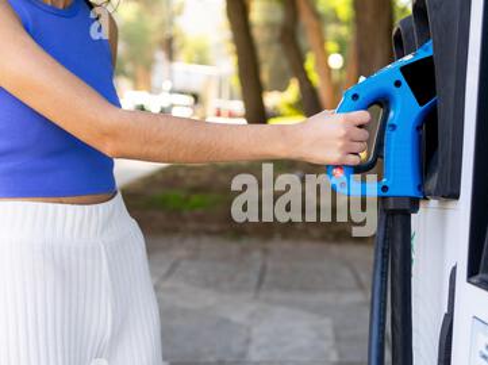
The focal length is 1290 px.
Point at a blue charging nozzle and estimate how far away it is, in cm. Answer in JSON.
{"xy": [396, 126], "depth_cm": 179.1}
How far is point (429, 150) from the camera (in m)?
1.855
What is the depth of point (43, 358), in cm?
178.1
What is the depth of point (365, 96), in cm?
178.7
